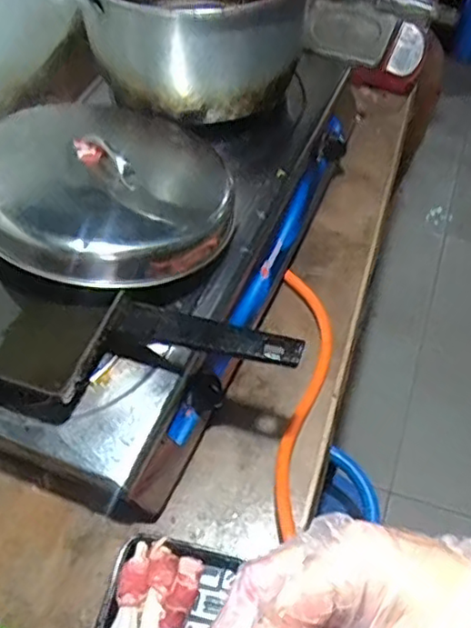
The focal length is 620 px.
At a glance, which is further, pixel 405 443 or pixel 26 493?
pixel 405 443

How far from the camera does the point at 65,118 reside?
741mm

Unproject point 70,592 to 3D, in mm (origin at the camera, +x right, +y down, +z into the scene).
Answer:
(-165, 279, 625)

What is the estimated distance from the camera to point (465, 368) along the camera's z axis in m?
1.58

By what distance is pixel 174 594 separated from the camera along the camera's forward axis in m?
0.60

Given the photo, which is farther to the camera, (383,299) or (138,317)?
(383,299)

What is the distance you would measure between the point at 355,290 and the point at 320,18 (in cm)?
47.4

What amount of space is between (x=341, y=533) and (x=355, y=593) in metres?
0.02

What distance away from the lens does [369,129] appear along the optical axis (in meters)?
0.96

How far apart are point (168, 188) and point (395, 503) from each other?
2.902 feet

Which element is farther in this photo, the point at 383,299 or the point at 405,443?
the point at 383,299

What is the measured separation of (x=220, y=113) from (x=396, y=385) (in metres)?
0.94

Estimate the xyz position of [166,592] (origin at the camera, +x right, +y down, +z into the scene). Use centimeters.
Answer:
(-6.7, 27.1, 60.2)

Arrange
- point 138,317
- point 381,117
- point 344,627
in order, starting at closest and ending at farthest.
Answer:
point 344,627 → point 138,317 → point 381,117

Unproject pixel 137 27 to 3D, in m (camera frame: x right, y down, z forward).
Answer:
(-0.103, -0.304, 0.678)

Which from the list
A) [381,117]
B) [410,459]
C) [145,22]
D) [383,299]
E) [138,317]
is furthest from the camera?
[383,299]

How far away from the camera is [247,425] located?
0.72m

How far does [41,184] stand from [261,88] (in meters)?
0.29

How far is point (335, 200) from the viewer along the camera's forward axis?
903mm

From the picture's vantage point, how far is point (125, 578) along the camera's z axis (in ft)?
1.99

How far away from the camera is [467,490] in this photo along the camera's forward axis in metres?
1.36

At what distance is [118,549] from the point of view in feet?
2.10

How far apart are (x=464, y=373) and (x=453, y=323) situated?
0.14 m
